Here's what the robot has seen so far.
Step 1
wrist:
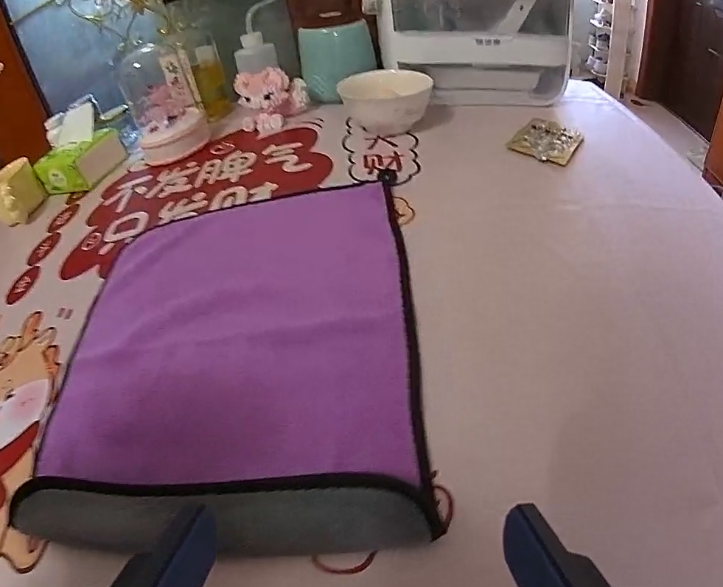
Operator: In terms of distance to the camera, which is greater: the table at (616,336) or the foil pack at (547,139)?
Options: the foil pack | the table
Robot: the foil pack
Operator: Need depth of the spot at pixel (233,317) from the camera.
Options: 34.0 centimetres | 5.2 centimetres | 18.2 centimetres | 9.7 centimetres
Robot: 34.0 centimetres
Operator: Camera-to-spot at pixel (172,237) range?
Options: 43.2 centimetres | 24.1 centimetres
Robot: 43.2 centimetres
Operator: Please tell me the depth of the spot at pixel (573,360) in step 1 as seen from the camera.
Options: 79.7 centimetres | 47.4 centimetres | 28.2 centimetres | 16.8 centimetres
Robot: 28.2 centimetres
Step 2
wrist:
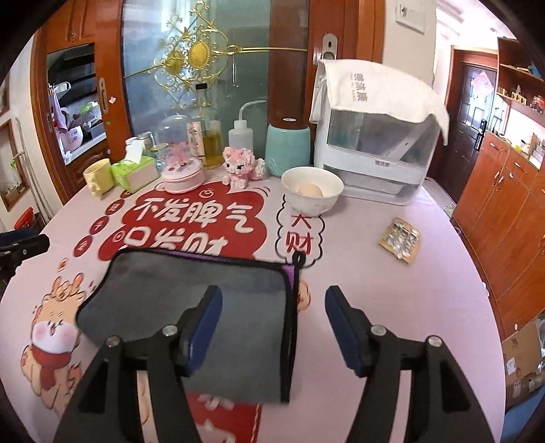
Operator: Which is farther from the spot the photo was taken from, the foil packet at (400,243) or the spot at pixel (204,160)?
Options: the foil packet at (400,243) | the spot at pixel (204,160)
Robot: the spot at pixel (204,160)
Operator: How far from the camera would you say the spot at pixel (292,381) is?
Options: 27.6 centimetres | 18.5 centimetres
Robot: 18.5 centimetres
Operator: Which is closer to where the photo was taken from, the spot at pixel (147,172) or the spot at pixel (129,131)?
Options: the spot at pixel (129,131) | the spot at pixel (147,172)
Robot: the spot at pixel (147,172)
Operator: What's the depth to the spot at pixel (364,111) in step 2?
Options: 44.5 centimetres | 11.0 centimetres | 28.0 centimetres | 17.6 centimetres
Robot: 28.0 centimetres
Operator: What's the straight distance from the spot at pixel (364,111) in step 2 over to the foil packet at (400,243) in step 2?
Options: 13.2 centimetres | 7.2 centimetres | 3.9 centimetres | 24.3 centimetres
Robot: 24.3 centimetres
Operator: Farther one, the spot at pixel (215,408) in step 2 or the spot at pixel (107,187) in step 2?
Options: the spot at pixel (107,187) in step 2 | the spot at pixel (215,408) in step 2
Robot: the spot at pixel (107,187) in step 2
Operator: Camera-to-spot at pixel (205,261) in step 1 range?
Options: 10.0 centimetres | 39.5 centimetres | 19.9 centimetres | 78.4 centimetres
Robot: 39.5 centimetres
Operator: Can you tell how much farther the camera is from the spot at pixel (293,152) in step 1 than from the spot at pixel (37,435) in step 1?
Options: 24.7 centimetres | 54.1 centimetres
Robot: 24.7 centimetres
